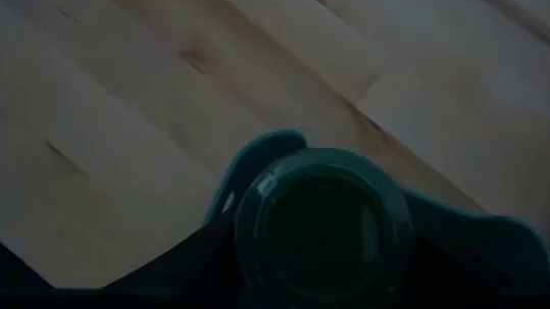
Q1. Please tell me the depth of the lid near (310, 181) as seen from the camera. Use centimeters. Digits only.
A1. 8.1

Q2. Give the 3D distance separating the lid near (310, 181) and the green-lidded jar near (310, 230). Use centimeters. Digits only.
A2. 1.2

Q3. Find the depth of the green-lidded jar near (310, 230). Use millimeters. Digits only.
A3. 78

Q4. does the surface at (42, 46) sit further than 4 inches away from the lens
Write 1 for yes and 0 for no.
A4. 1

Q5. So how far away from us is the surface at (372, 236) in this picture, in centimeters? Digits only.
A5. 7.7

